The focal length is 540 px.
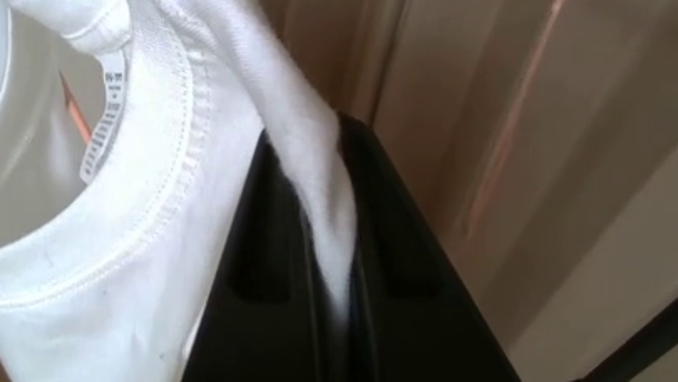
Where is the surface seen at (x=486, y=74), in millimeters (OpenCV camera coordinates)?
(215, -172, 814)

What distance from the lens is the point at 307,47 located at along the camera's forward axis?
3.324ft

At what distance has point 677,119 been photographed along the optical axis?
0.690m

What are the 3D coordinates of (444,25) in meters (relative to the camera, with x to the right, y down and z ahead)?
(0.155, -0.245, 0.809)

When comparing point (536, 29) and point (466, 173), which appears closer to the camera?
point (536, 29)

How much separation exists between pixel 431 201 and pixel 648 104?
41.3 centimetres

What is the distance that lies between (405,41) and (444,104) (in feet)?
0.397

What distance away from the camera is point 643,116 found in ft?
2.333

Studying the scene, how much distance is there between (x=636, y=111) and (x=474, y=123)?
228 millimetres

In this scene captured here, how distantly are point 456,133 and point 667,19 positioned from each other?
34.6 cm

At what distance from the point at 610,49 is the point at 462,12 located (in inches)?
7.71

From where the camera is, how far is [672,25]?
63.0cm

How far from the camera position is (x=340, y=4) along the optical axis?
0.901m

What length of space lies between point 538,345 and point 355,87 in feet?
1.918

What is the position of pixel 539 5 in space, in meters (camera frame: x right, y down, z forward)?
(0.254, -0.236, 0.703)

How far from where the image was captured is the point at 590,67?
2.357ft

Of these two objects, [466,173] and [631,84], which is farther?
[466,173]

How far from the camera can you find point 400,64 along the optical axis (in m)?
0.899

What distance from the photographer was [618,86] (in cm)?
71.0

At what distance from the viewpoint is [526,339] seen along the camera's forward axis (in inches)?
42.22
